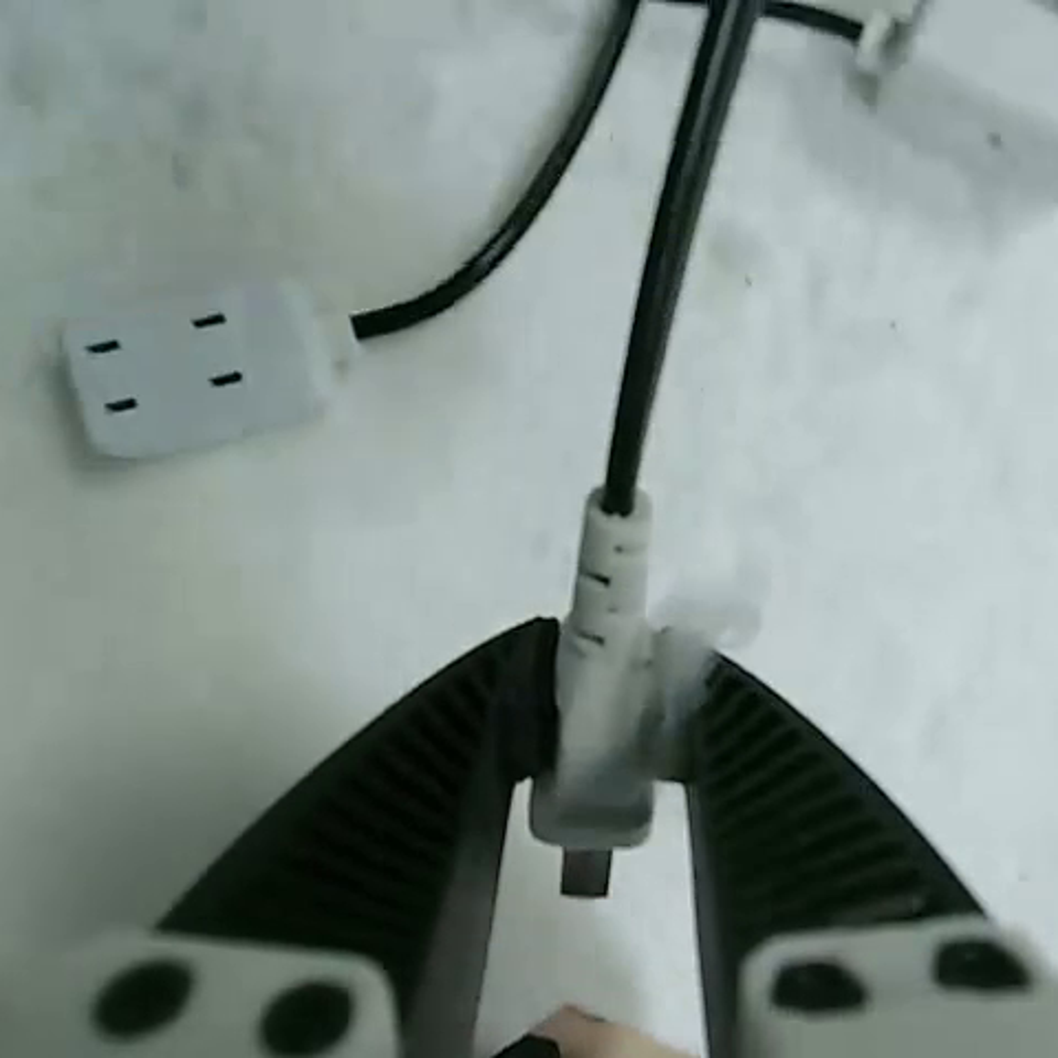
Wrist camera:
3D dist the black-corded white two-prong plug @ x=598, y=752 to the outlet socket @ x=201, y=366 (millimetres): 138
